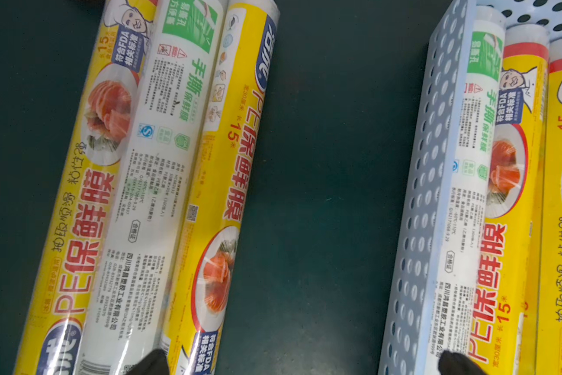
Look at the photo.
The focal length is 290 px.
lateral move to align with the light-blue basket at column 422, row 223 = right 2.9 inches
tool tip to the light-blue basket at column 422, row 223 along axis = 3.9 inches
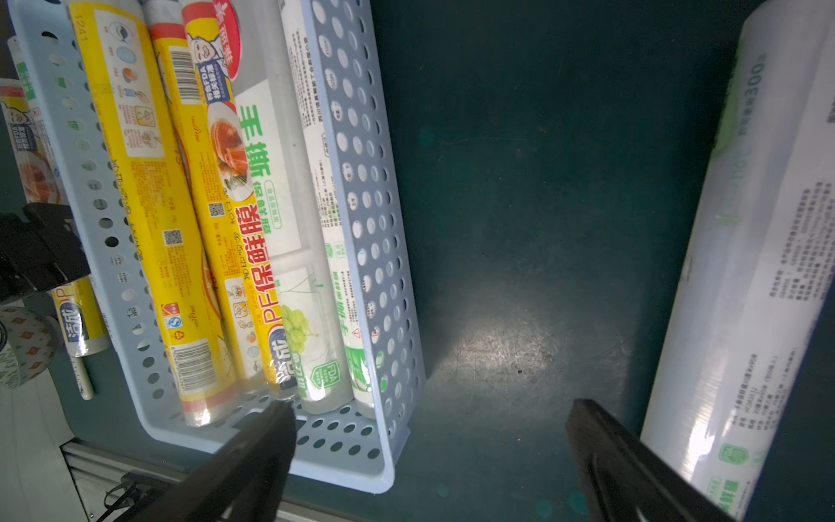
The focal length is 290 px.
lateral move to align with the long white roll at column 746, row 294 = right 5.7 inches
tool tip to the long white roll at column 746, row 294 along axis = 2.0 inches
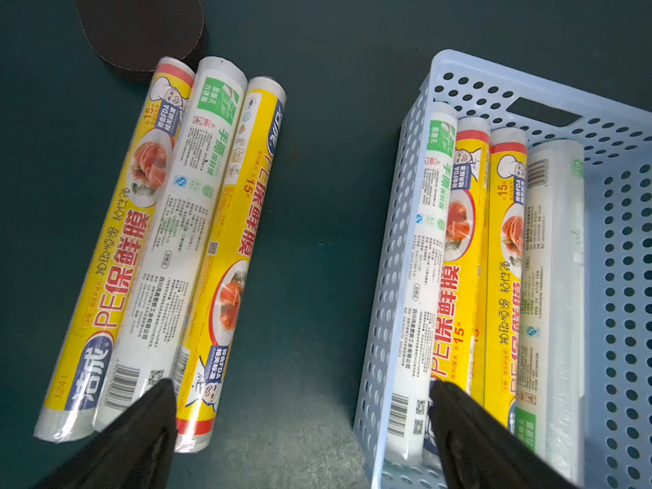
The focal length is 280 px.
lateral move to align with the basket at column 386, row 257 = right 2.8 inches
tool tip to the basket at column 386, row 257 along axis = 6.2 inches
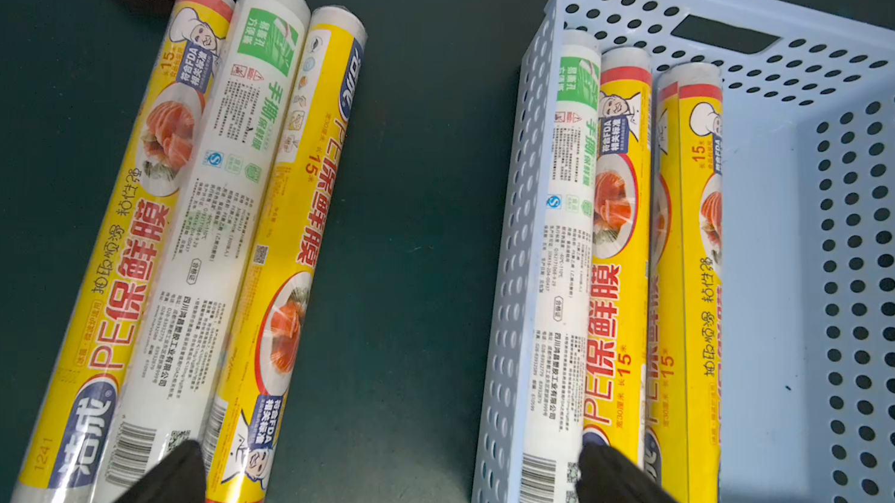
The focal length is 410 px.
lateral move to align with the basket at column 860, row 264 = right 12.3 inches
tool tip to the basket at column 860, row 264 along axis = 6.9 inches
